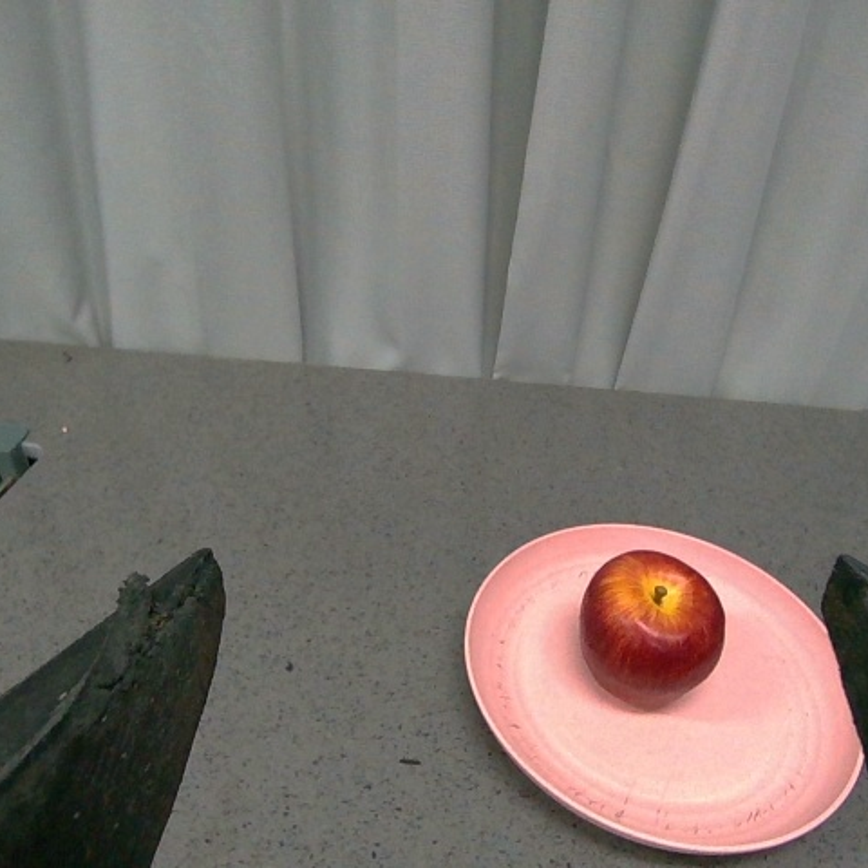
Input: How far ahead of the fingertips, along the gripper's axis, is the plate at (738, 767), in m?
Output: approx. 0.168 m
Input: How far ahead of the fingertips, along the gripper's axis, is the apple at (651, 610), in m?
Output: approx. 0.210 m
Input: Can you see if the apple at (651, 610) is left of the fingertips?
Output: no
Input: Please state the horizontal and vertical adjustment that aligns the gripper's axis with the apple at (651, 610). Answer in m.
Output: right: 0.097 m, down: 0.202 m
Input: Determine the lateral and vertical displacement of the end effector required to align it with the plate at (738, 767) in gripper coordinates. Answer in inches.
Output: right: 5.7 in, down: 10.9 in
